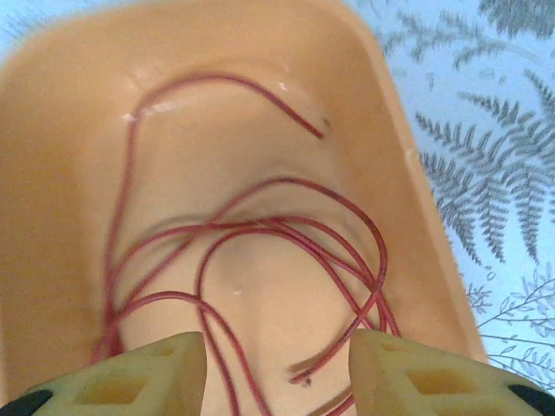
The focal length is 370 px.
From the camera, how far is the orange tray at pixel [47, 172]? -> Around 16.5 centimetres.
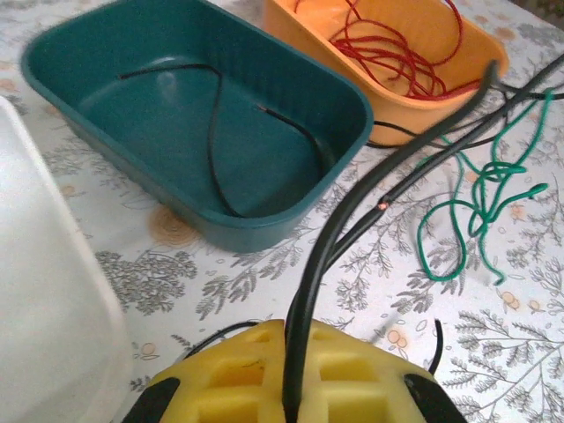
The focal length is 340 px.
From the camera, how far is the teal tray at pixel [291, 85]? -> Around 29.7 centimetres.
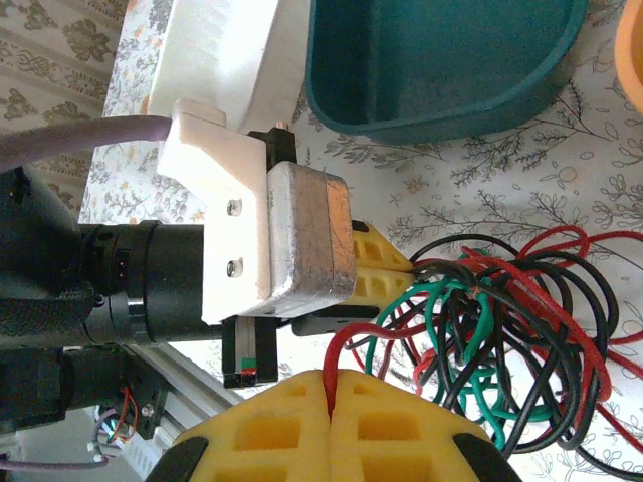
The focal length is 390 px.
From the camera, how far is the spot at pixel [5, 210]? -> Around 10.2 centimetres.
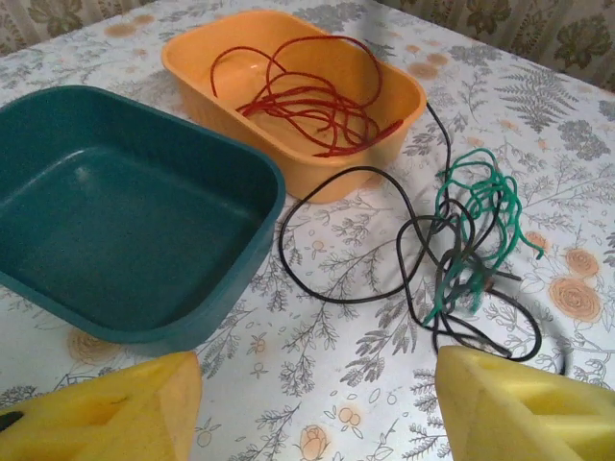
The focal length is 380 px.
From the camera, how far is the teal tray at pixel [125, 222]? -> Around 31.0 centimetres.
